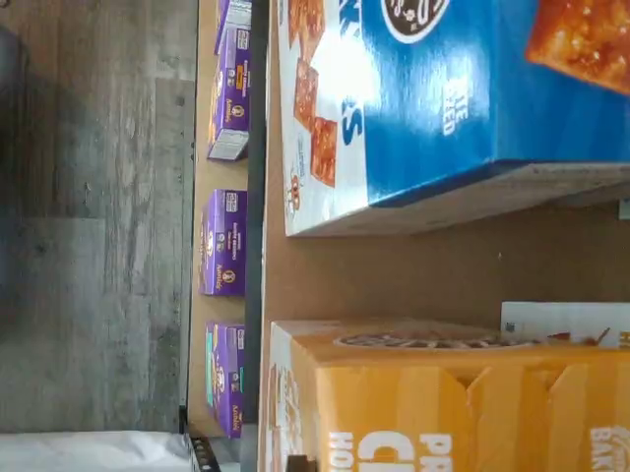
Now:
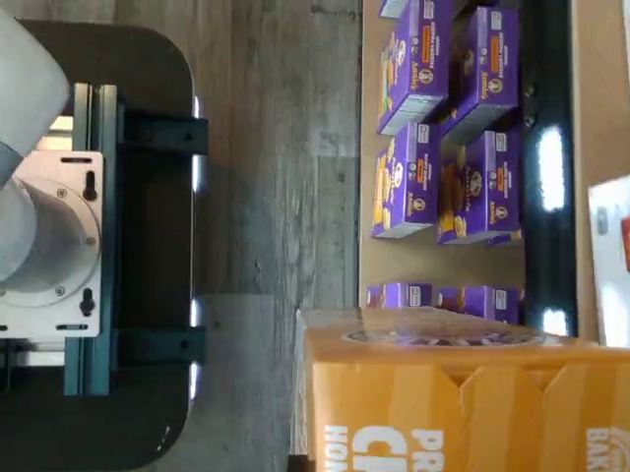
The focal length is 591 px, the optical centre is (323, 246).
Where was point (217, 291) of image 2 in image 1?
[42, 214]
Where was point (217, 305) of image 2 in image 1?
[42, 229]
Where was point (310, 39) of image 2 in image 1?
out of view
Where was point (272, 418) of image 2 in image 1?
[102, 345]
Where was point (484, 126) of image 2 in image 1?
hidden
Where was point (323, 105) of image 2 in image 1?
[162, 25]
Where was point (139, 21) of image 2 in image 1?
out of view
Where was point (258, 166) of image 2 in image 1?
[89, 84]
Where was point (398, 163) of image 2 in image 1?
[220, 72]
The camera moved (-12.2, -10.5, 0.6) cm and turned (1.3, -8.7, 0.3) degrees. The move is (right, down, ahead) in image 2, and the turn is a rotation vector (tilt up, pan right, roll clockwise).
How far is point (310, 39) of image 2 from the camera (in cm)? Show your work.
In image 1: out of view, so can't triangulate
Depth: about 108.1 cm
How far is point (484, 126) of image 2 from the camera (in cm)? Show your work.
In image 1: hidden, so can't triangulate
Depth: about 91.8 cm
